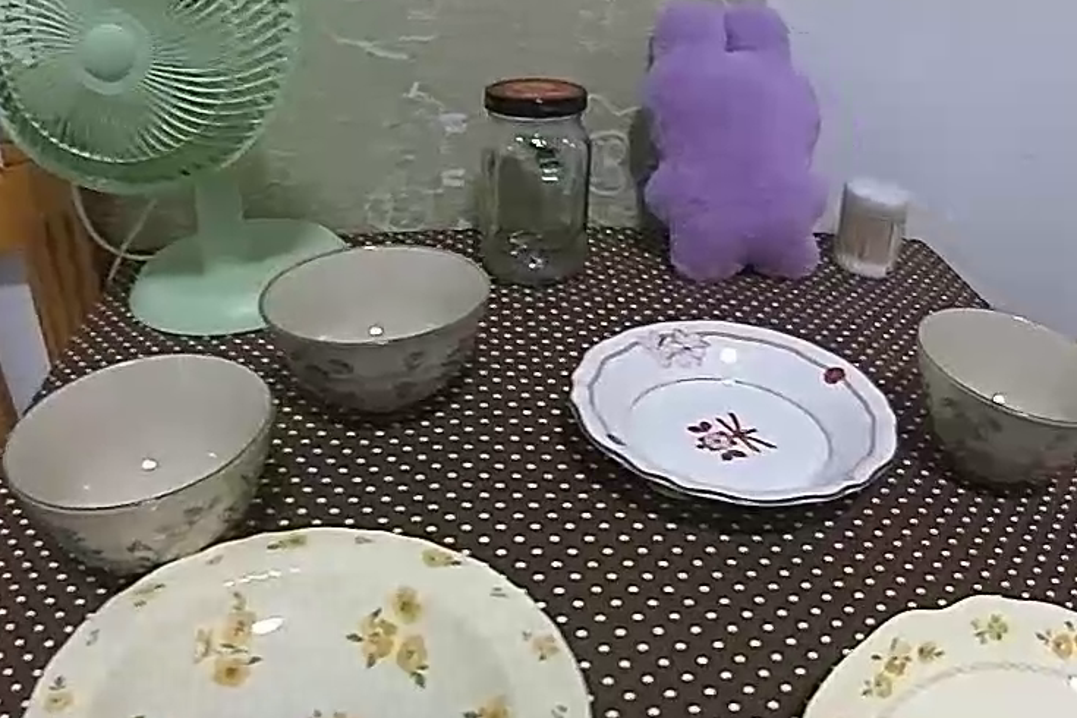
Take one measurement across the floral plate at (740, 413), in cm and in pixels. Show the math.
Physical size ≈ 17.1 cm
Edge pixels: (572, 390), (895, 436)
Size in pixels = sqrt((895 - 572)^2 + (436 - 390)^2) = 326 px
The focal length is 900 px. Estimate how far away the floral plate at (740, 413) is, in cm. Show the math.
Depth = focal length * physical size / size in pixels = 900 * 17.1 / 326 = 47.2 cm
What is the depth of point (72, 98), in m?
0.431
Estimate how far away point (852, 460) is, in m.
0.442
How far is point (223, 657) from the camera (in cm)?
33.9
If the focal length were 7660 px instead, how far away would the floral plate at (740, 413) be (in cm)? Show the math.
Depth = focal length * physical size / size in pixels = 7660 * 17.1 / 326 = 401.8 cm
